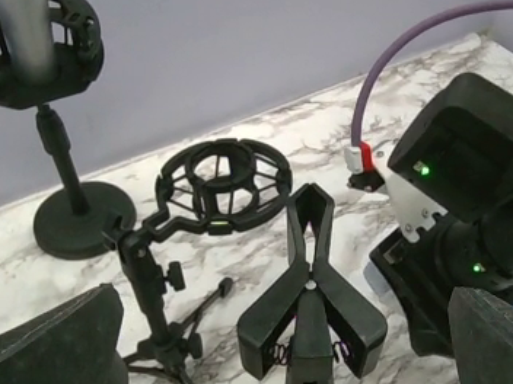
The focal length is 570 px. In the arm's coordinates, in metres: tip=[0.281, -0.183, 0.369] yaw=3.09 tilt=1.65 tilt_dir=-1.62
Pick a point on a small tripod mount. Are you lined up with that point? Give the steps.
Small tripod mount: at (216, 175)
Spot straight below the gripper: below the picture
Error right in the picture ~ -0.064 m
Error up in the picture ~ 0.245 m
Picture right, in the arm's axes = (cos(yaw), sin(yaw)) = (cos(3.09), sin(3.09)) = (-0.999, 0.052)
Picture up, in the arm's axes = (-sin(yaw), cos(yaw)) = (-0.052, -0.999)
Move = error right * picture right + error up * picture up = -0.064 * (-0.999, 0.052) + 0.245 * (-0.052, -0.999) = (0.051, -0.248) m
New position = tip + move = (0.281, -0.183) + (0.051, -0.248) = (0.332, -0.431) m
Distance to move = sqrt(0.051**2 + (-0.248)**2) = 0.253 m
Lined up (within 0.02 m)? 0.253 >= 0.02, so no
